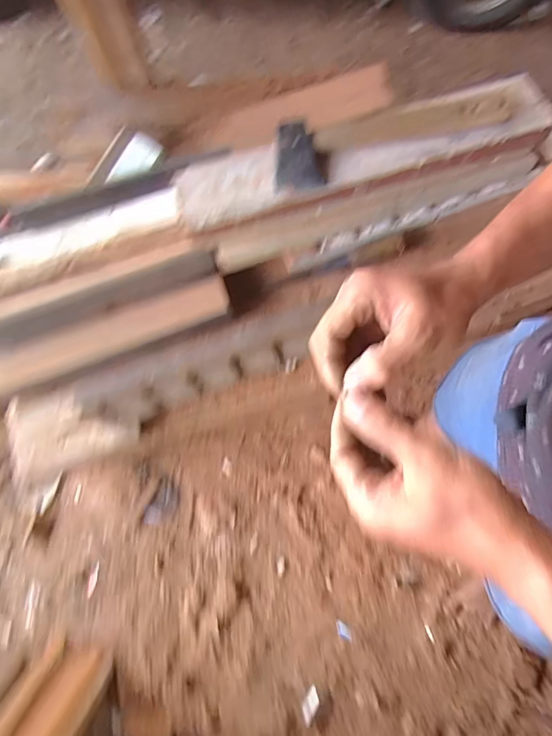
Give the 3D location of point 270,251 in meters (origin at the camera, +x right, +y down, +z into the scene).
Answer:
(-0.009, -0.207, 0.757)

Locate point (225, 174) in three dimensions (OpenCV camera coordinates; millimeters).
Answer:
(-79, -305, 665)

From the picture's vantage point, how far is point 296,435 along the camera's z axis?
1.329 metres

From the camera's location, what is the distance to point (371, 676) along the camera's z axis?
119.8cm

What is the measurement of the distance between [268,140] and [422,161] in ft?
1.775

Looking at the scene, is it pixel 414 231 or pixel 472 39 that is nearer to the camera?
pixel 414 231

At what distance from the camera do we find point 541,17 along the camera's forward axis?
1766 millimetres

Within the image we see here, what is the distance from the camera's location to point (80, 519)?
4.337ft

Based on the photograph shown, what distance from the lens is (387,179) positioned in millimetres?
639

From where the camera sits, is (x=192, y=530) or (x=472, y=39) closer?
(x=192, y=530)

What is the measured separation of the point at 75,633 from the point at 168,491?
1.273 ft

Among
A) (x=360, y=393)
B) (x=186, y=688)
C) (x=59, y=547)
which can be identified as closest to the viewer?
(x=360, y=393)

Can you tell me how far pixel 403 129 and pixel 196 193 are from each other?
0.331 m

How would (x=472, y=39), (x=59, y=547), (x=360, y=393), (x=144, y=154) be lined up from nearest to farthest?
(x=360, y=393), (x=144, y=154), (x=59, y=547), (x=472, y=39)

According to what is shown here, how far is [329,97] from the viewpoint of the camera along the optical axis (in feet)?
3.090

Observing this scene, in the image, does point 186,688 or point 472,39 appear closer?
point 186,688

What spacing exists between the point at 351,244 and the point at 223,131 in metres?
0.487

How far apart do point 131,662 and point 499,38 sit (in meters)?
2.645

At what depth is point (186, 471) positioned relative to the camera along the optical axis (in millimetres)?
1333

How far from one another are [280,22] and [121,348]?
1.809 m

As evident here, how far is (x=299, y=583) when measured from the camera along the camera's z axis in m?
1.258

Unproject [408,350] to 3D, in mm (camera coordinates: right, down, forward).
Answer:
(87, -13, 285)

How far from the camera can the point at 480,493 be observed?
25.0 centimetres
